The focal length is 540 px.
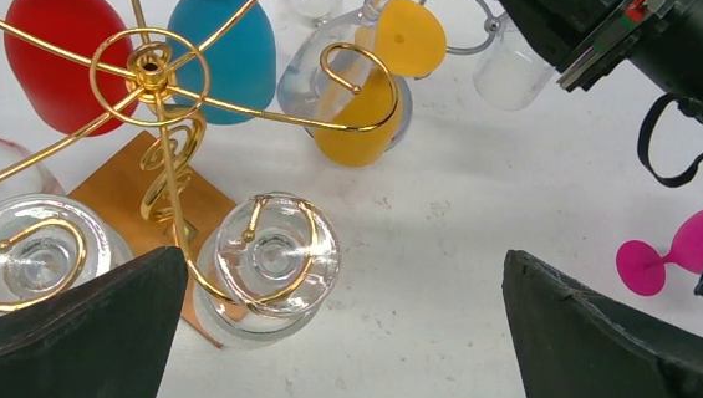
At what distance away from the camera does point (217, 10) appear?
0.339m

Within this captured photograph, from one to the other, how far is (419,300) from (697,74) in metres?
0.406

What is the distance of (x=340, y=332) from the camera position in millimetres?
570

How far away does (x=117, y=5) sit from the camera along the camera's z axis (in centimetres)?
63.9

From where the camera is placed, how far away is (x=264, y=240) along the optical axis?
24.1 centimetres

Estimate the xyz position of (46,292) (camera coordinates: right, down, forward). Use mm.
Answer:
(-119, 37, 211)

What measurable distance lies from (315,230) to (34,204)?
116 millimetres

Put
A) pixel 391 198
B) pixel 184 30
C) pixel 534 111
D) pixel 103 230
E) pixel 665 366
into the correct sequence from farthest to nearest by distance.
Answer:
pixel 534 111, pixel 391 198, pixel 184 30, pixel 103 230, pixel 665 366

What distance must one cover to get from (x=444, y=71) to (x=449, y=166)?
141 millimetres

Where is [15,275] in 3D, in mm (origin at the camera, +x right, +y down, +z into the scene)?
(-130, 30, 209)

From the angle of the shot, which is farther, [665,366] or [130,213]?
[130,213]

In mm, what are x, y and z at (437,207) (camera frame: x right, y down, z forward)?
(105, 10, 652)

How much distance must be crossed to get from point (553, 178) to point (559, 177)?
11mm

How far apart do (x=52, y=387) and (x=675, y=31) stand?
0.272m

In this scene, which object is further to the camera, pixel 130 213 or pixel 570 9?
pixel 130 213

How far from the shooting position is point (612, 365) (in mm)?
83

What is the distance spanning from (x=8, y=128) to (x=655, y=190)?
81.0 cm

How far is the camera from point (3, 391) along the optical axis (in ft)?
0.247

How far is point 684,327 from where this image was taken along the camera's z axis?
0.680 metres

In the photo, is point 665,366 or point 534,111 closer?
point 665,366

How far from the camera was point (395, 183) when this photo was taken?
65.0 centimetres

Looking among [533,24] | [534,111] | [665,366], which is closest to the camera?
[665,366]

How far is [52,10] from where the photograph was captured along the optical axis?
1.018ft
